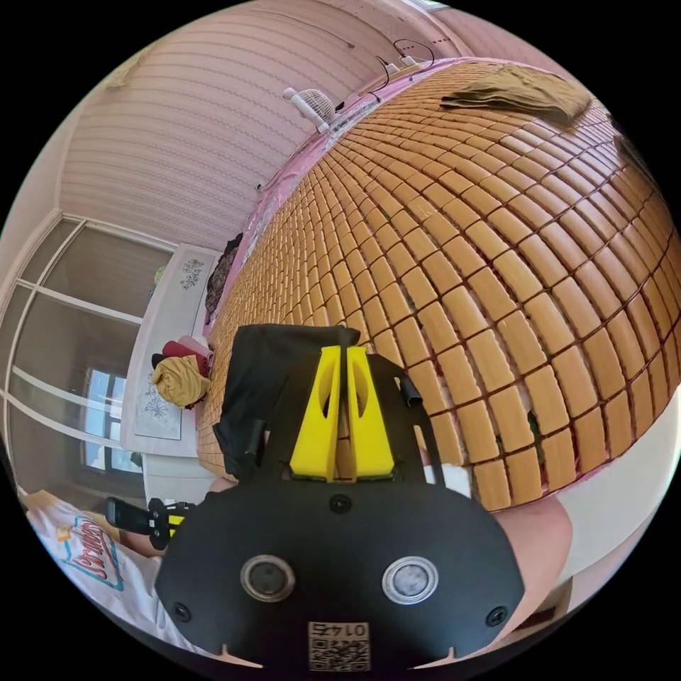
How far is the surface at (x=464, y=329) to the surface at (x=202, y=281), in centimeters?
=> roughly 210.1 centimeters
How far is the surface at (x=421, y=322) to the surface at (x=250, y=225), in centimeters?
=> roughly 146.4 centimeters
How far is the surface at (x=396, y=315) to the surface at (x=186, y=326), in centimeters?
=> roughly 175.1 centimeters
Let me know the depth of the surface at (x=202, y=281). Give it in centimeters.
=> roughly 156.3 centimeters
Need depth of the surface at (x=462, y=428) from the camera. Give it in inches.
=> roughly 4.7 inches
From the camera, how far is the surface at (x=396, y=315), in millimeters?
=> roughly 178 millimeters
